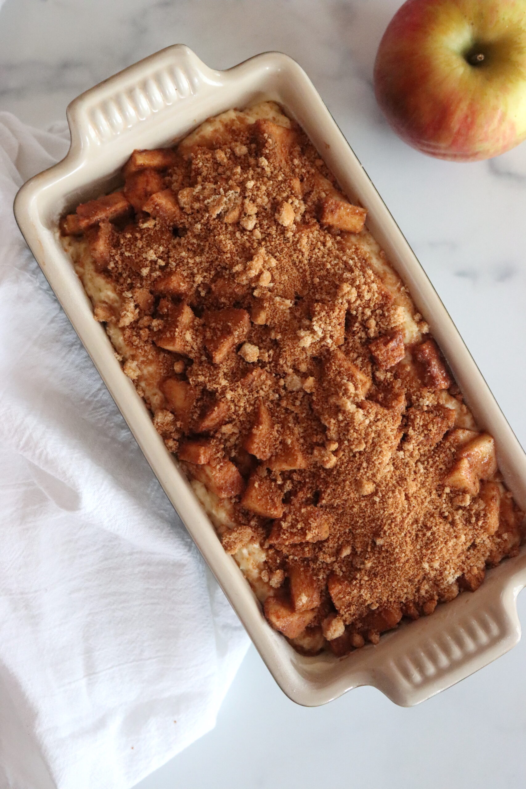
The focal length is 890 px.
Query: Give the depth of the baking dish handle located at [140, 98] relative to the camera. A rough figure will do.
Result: Roughly 364 mm.
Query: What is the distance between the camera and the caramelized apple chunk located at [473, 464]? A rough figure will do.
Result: Roughly 377 mm.
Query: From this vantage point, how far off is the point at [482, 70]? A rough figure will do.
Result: Roughly 383 mm.
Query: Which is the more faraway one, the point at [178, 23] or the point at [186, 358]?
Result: The point at [178, 23].
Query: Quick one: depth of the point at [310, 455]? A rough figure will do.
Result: Roughly 367 mm.
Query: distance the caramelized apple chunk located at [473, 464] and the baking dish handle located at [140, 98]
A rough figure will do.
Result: Roughly 207 mm.
